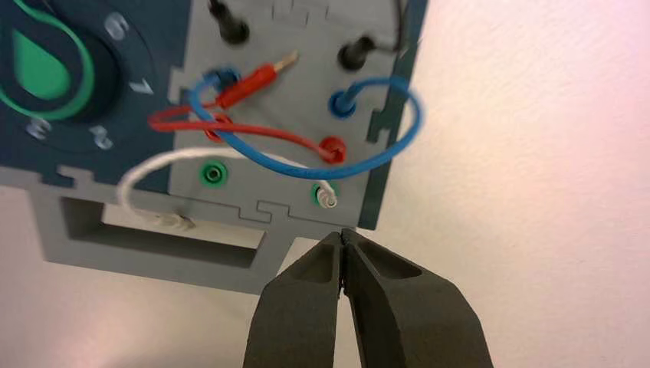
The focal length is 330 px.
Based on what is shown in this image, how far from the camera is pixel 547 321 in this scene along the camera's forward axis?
290mm

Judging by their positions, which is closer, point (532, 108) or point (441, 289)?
point (441, 289)

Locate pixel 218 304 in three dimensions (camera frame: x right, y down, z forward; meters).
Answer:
(-0.088, 0.103, 0.273)

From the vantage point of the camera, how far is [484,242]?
0.274 m

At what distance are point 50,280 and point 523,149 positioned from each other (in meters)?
0.398

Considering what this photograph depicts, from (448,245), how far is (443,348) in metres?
0.219

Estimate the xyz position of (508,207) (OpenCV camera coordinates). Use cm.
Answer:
(15.4, 2.1, 27.0)

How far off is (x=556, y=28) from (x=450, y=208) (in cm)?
15.8

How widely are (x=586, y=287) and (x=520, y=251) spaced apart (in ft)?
0.244

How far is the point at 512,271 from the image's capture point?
280mm

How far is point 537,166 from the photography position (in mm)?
265

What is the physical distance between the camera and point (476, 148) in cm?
26.0

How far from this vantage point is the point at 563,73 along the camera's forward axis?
25.3 cm

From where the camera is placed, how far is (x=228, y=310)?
27.5cm

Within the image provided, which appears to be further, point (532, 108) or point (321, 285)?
point (532, 108)

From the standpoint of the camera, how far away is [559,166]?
266mm
